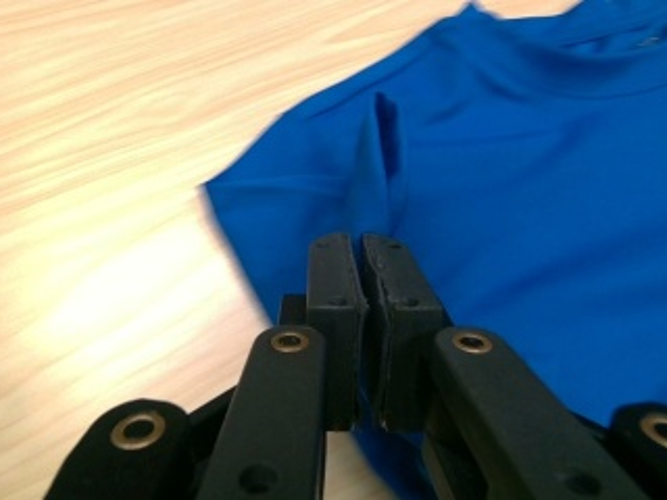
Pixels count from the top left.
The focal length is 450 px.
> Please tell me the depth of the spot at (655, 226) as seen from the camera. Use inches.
6.4 inches
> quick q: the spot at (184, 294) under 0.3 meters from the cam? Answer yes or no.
yes
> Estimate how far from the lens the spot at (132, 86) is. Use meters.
0.181 meters
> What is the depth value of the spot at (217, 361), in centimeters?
13.4 centimeters
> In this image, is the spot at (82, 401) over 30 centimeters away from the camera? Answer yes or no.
no
